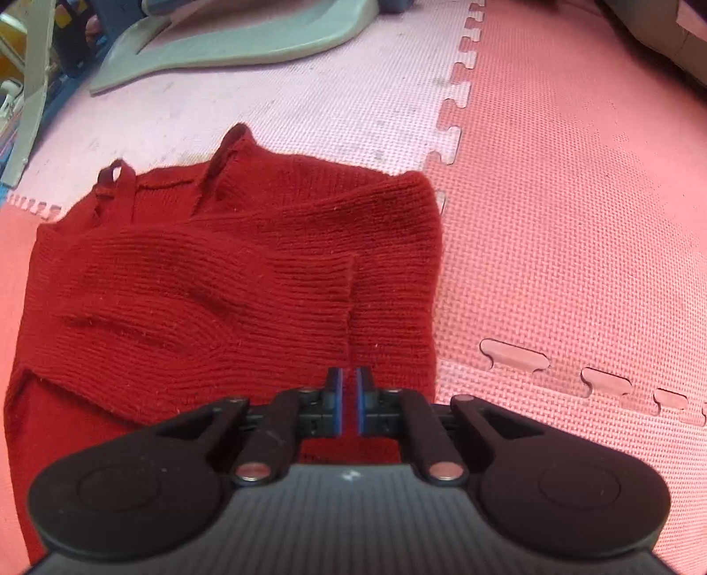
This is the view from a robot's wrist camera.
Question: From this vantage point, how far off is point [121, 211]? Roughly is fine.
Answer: 27 cm

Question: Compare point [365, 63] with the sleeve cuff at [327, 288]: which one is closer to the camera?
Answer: the sleeve cuff at [327, 288]

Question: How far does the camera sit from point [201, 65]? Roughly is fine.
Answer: 35 cm

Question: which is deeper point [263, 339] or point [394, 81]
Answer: point [394, 81]

